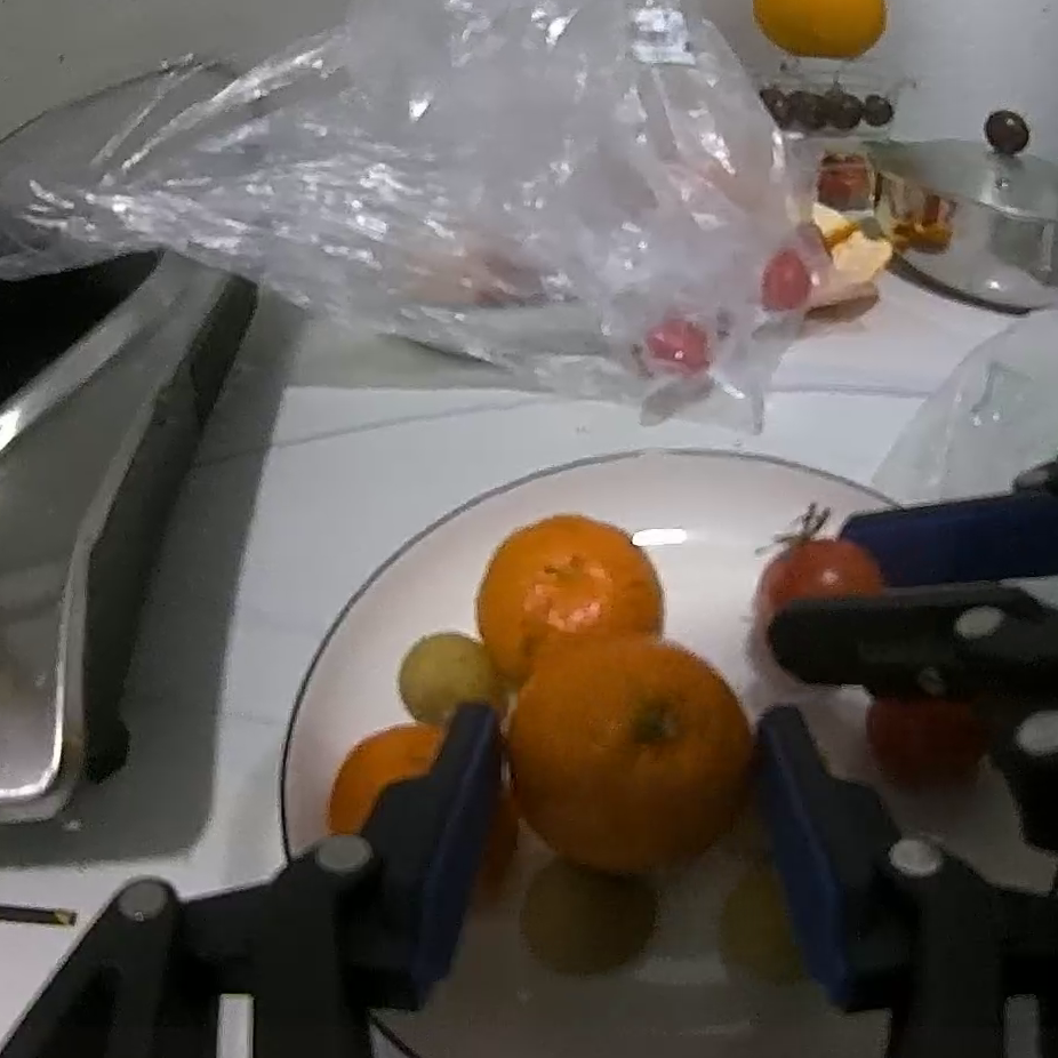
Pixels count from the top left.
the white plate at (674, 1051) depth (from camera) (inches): 4.3
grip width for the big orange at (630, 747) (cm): 3.8
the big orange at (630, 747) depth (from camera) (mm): 98
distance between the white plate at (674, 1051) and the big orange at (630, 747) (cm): 6.9
